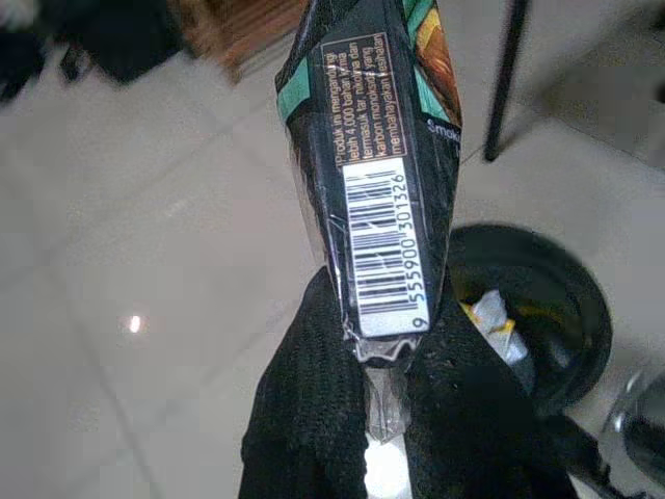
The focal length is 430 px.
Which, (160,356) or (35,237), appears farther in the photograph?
(35,237)

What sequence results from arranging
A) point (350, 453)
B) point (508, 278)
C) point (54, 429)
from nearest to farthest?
point (350, 453) → point (508, 278) → point (54, 429)

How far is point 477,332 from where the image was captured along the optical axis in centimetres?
6.9

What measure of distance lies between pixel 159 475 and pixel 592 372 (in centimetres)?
68.3

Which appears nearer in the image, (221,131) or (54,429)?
(54,429)

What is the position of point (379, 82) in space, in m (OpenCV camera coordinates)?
(0.008, -0.030, 0.076)

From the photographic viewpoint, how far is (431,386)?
6.2 centimetres

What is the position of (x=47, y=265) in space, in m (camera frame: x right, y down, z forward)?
(-0.650, 0.032, 0.946)

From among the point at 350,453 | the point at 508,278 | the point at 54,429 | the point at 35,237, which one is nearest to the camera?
the point at 350,453

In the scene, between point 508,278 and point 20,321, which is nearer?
point 508,278

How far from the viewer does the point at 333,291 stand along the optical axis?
7.5 centimetres

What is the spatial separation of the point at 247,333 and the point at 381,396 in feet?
2.50

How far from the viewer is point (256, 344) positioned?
30.99 inches

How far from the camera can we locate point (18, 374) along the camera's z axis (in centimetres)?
84.3

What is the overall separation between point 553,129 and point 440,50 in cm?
96.3

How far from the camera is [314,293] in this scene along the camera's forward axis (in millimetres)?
77

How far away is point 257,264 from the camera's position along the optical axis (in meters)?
0.85

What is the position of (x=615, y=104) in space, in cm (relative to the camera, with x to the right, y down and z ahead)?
(60.3, -31.7, 90.3)

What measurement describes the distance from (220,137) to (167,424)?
65.4 cm

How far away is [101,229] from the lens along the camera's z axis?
966 mm

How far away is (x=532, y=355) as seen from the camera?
0.62 metres

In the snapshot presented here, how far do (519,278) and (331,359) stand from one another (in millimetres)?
616

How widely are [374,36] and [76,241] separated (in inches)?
42.12
